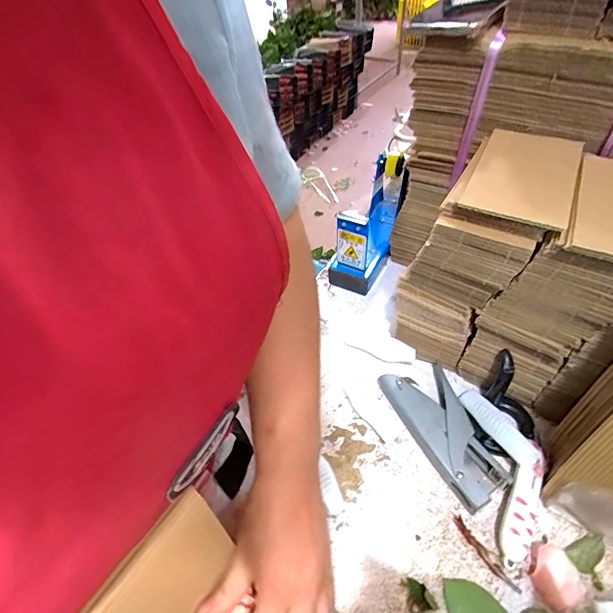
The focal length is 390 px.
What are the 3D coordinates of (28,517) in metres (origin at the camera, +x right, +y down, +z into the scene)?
(-0.072, 0.055, 0.101)

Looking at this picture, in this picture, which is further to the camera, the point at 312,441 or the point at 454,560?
the point at 454,560

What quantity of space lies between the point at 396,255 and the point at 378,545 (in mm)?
378

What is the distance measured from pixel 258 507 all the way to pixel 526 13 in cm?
41.6

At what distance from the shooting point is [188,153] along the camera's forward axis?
0.147 m

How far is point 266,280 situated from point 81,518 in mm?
116

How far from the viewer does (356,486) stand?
0.381 meters

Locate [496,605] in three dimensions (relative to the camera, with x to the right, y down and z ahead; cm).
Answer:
(15.2, 23.9, 31.1)

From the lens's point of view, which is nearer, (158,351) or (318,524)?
(158,351)

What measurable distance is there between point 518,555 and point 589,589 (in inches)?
2.28

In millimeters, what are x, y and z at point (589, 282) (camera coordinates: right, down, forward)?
(211, -18, 290)

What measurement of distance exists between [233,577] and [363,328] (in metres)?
0.305

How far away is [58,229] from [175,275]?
0.126 feet

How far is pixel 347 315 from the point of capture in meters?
0.526

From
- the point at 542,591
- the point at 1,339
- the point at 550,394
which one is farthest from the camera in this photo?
the point at 550,394

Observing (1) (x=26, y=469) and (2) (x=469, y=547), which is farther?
(2) (x=469, y=547)

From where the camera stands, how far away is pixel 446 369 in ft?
1.505

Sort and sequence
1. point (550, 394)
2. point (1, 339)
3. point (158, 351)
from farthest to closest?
point (550, 394)
point (158, 351)
point (1, 339)

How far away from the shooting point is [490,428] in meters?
0.392

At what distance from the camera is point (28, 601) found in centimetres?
11.2

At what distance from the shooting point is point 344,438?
0.412 metres

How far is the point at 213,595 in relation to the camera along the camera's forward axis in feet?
0.895

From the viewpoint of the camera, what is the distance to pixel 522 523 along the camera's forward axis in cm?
33.5
